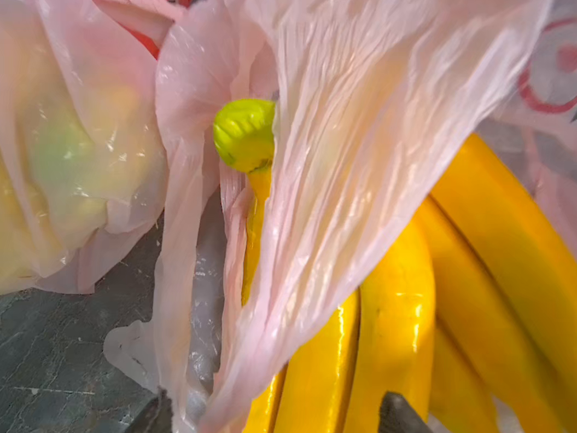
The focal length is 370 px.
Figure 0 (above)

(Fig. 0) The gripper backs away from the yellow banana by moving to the left.
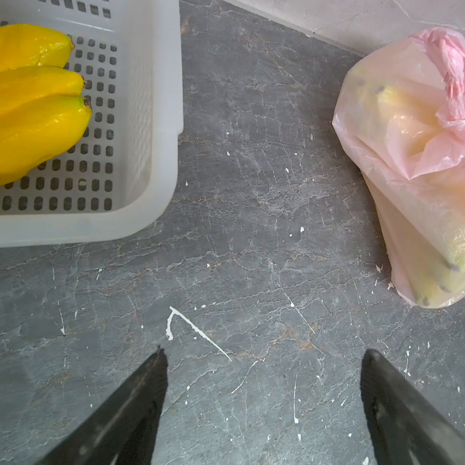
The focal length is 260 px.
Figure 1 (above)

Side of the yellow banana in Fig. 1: left.
